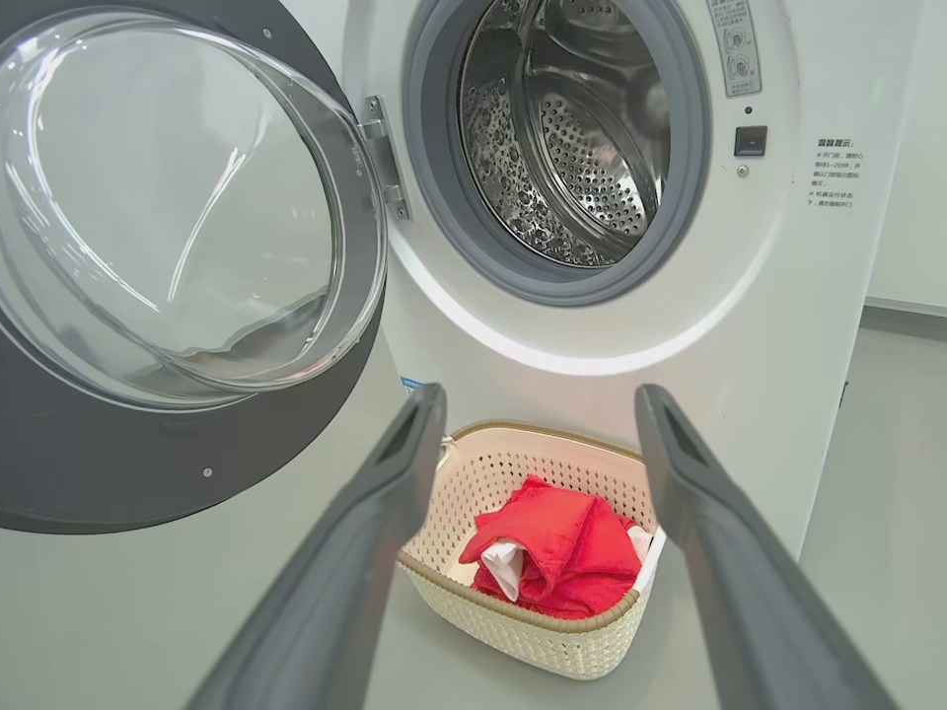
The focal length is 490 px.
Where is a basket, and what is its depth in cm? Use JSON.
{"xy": [497, 452], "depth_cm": 61.9}
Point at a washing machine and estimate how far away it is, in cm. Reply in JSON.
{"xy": [686, 264], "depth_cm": 42.6}
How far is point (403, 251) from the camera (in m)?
0.543
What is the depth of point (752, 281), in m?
0.386
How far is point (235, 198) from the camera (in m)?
0.401
